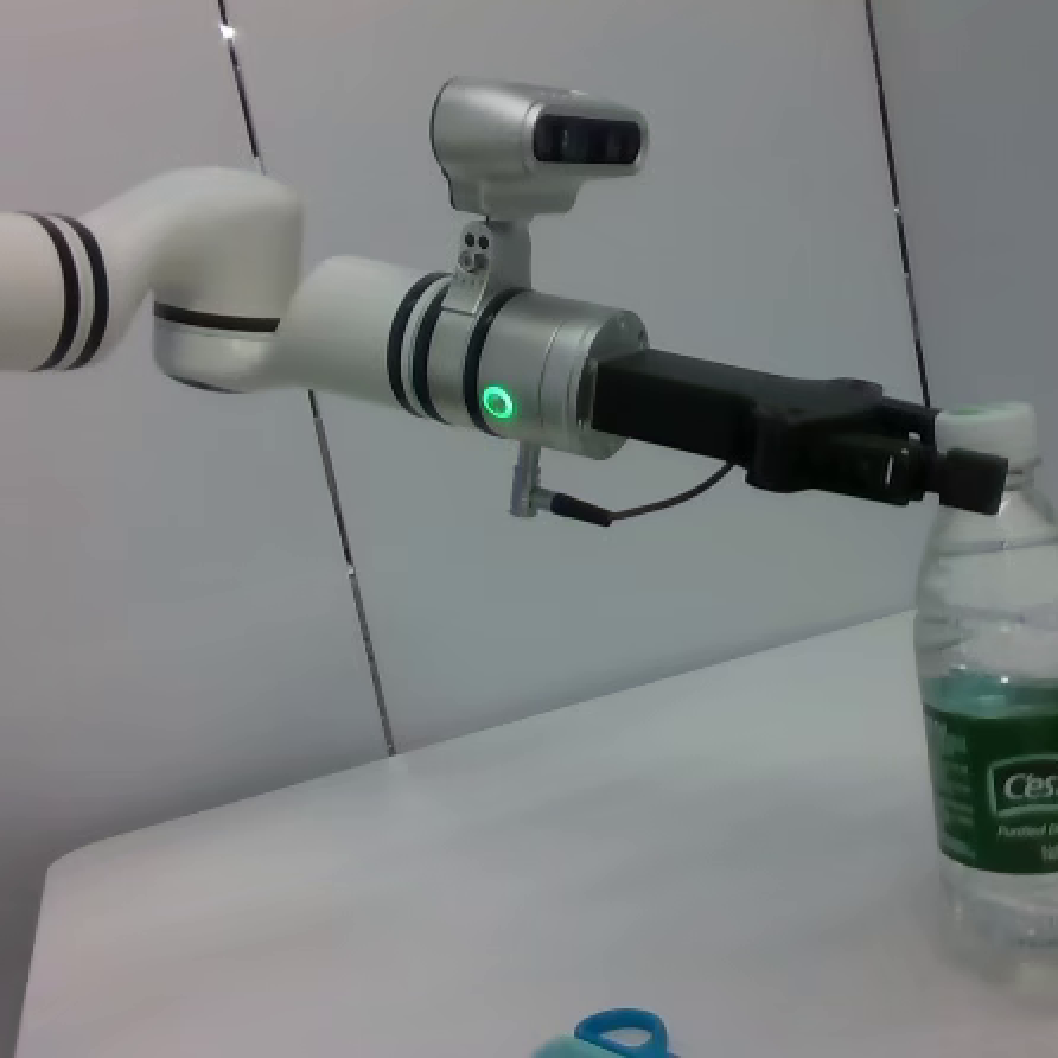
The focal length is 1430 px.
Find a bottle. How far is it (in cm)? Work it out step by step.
Position in the image: (1006, 636)
Edges: (981, 406), (1045, 981)
Apparent size = √((1045 - 981)² + (981 - 406)²) = 579 px
Physical size ≈ 20.2 cm
Distance = focal length · physical size / apparent size = 1430 · 20.2 / 579 = 49.9 cm
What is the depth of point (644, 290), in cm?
92.8
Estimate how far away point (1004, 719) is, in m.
0.493
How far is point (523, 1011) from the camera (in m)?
0.549
